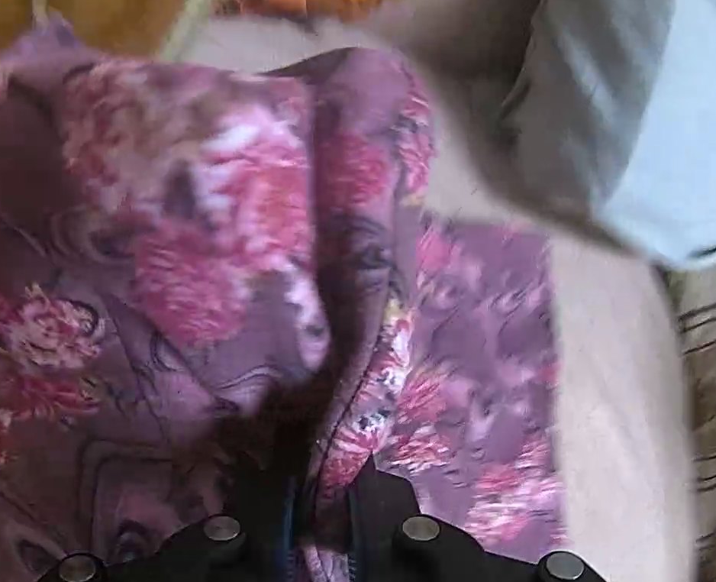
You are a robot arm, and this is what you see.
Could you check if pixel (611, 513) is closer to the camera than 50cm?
yes
